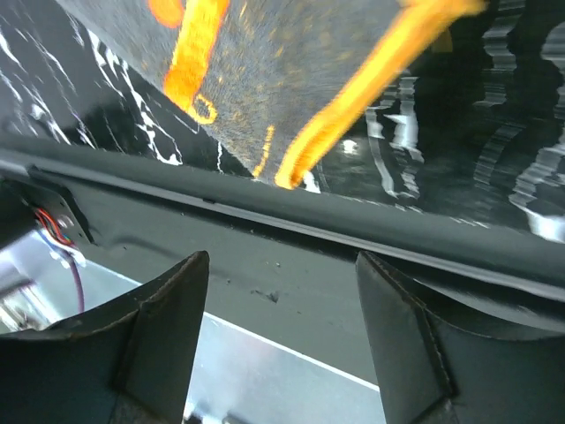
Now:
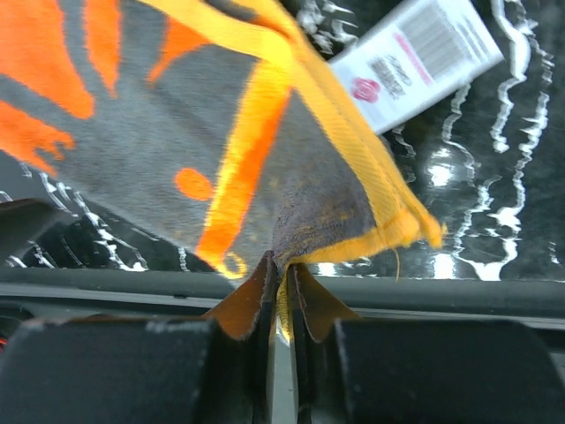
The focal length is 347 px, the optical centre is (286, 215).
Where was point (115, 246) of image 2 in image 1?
[153, 133]
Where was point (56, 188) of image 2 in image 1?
[105, 61]
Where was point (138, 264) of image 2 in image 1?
[173, 157]
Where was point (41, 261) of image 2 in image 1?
[83, 139]
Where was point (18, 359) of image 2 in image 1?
on the gripper
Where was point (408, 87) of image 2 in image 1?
out of view
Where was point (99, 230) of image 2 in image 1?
[140, 113]
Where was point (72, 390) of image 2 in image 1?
on the gripper
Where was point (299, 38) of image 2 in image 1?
out of view
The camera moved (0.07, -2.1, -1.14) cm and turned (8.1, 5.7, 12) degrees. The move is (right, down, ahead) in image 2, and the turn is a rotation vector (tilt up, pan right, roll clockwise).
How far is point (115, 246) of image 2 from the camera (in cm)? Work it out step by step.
Same point in image 1: (153, 133)
Lens distortion: small
With the camera's turn undone = (153, 133) rotated by (-8.1, -5.7, -12) degrees = (105, 214)
Shift in y = 214 - 246 = -32 px
Pixels from centre = 214 - 215 = -1 px
Depth = (focal length * move down - pixels from centre * move ahead) / shift = (347 * (-2.1) - (-1) * (-1.14)) / (-32) = (-728.7 - 1.14) / (-32) = -729.84 / (-32) = 22.8 cm
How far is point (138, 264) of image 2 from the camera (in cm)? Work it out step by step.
Same point in image 1: (173, 157)
Lens distortion: small
With the camera's turn undone = (173, 157) rotated by (-8.1, -5.7, -12) degrees = (130, 234)
Shift in y = 234 - 264 = -30 px
Pixels from centre = 234 - 215 = 19 px
Depth = (focal length * move down - pixels from centre * move ahead) / shift = (347 * (-2.1) - 19 * (-1.14)) / (-30) = (-728.7 - (-21.66)) / (-30) = -707.04 / (-30) = 23.6 cm
